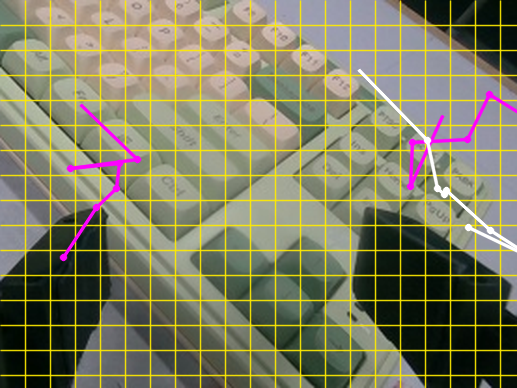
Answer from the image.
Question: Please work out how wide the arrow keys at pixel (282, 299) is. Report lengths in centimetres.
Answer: 1.7 cm

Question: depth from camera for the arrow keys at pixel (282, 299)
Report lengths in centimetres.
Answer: 11.7 cm

